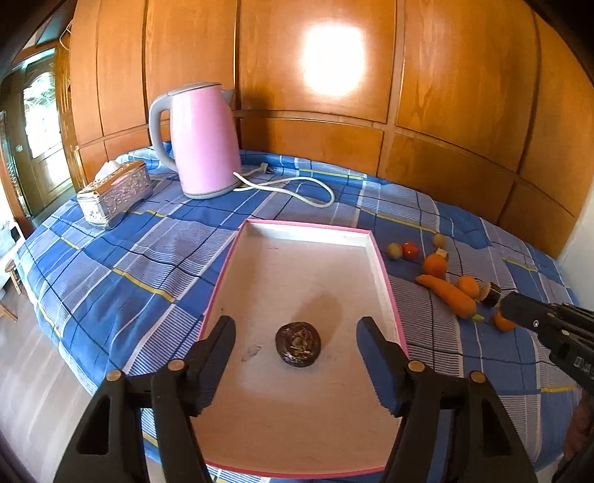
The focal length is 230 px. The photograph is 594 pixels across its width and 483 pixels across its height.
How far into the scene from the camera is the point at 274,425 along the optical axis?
6.04 inches

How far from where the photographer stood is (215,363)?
0.258 feet

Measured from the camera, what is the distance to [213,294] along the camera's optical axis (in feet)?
0.715

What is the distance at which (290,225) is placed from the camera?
1.065ft

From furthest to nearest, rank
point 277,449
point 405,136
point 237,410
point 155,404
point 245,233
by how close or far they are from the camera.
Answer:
point 405,136 → point 245,233 → point 237,410 → point 277,449 → point 155,404

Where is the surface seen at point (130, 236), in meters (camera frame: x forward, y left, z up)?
(0.348, 0.312, 0.043)

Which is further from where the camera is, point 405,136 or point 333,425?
point 405,136

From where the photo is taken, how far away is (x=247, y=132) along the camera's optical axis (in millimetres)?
532

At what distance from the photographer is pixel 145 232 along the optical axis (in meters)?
0.355

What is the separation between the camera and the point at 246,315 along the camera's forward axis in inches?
9.34

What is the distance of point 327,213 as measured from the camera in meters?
0.405

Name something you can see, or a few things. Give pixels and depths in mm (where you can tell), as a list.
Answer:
- dark wrinkled round fruit (298, 344): 192 mm
- pale floor (38, 365)

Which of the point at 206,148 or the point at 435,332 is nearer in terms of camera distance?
the point at 435,332

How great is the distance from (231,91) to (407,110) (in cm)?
37.7

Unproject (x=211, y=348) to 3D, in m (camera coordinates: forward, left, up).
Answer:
(0.081, 0.033, -0.035)

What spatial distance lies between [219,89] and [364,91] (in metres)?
0.309

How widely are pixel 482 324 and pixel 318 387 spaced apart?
25.4 cm

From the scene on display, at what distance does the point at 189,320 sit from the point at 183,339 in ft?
0.081
